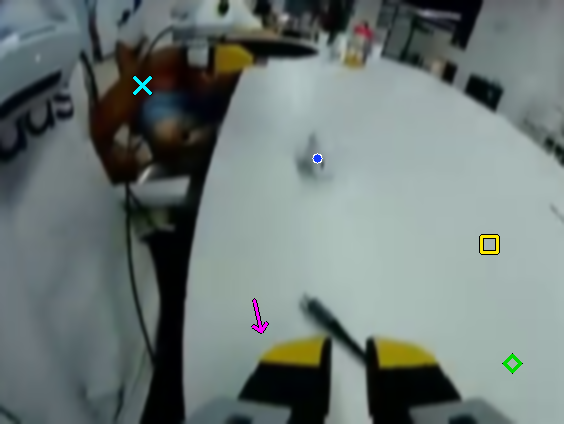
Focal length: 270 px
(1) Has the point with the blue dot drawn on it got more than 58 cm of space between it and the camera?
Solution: No.
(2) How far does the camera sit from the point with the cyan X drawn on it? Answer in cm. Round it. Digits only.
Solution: 31
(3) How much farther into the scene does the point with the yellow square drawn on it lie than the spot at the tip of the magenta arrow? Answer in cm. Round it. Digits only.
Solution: 8
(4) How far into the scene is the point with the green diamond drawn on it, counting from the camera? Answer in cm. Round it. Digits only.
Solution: 12
